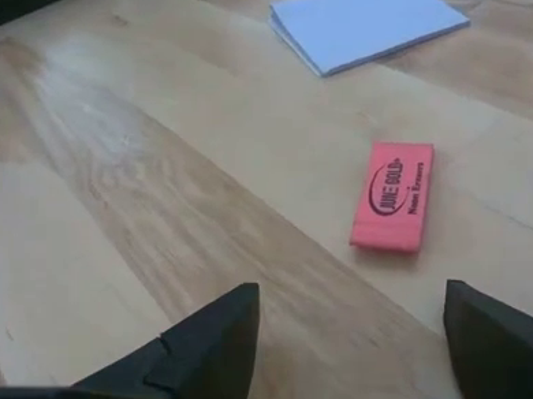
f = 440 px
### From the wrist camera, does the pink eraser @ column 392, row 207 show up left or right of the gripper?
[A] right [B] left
[A]

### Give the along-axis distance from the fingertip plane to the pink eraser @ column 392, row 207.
17 millimeters.

